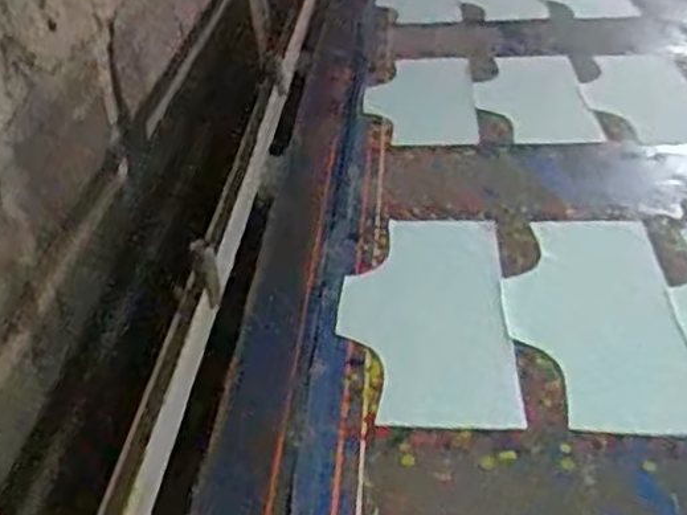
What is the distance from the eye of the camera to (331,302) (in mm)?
785

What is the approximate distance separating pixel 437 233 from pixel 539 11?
3.079 ft

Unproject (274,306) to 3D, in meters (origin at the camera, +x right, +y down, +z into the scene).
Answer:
(-0.064, 0.046, 0.784)

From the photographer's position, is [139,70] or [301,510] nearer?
[301,510]

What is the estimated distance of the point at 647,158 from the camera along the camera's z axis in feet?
3.51

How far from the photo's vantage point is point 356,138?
113.8 cm

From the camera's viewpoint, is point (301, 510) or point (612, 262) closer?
point (301, 510)

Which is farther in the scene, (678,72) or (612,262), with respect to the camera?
(678,72)

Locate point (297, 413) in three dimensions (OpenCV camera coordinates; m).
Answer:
(-0.036, 0.123, 0.656)

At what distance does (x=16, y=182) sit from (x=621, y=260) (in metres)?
0.96

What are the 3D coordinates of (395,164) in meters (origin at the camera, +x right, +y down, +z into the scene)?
(0.066, -0.118, 1.086)

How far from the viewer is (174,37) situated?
6.761ft

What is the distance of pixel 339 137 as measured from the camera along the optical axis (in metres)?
1.18

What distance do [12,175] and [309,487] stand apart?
0.95 meters

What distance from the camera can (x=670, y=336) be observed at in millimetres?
729

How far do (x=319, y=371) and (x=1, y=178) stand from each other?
0.83 m

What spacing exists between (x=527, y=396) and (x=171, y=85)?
62.83 inches

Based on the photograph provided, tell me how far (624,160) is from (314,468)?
646 millimetres

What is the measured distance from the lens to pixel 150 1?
2054 millimetres

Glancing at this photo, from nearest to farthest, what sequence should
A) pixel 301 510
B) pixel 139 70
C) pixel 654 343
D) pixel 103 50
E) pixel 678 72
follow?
pixel 301 510 < pixel 654 343 < pixel 678 72 < pixel 103 50 < pixel 139 70

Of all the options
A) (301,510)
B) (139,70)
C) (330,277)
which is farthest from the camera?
(139,70)

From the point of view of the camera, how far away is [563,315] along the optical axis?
762 millimetres

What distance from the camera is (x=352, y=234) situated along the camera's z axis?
896 mm
